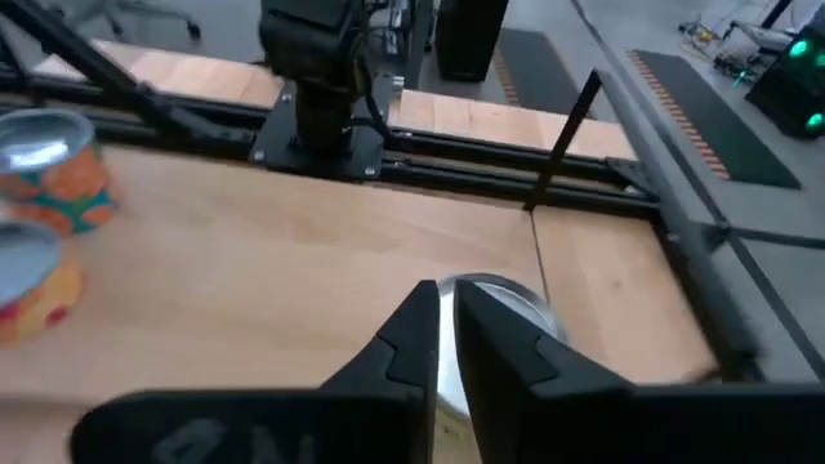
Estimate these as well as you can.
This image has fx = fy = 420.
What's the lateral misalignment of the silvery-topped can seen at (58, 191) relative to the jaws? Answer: 0.234 m left
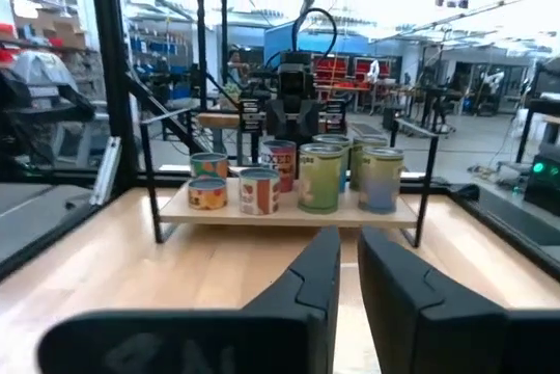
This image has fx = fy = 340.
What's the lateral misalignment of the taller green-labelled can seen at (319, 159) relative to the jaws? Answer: 0.016 m left
